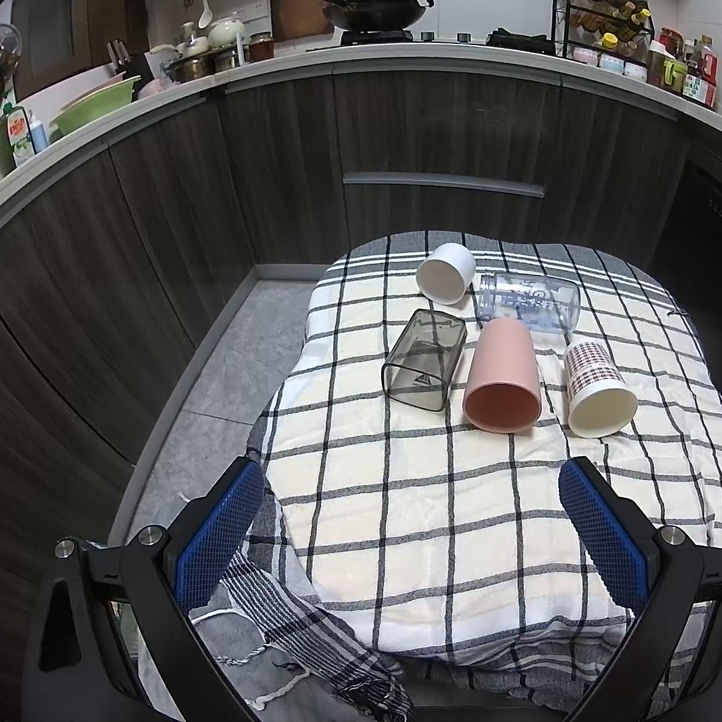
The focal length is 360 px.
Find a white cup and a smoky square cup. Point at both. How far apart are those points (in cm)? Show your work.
White cup: at (445, 271), depth ≈ 44.4 cm
Smoky square cup: at (424, 359), depth ≈ 36.7 cm
Gap across the image ≈ 11.3 cm
Depth gap = 44.4 − 36.7 = 7.7 cm
Straight-line distance = √(gap across the image² + depth gap²) = √(11.3² + 7.7²) = 13.7 cm
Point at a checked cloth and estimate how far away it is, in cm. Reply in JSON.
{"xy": [474, 516], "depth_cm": 29.2}
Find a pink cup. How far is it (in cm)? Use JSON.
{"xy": [504, 376], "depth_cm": 30.8}
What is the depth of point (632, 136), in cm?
72.1
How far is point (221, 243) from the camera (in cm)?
101.5
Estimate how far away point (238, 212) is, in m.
1.072
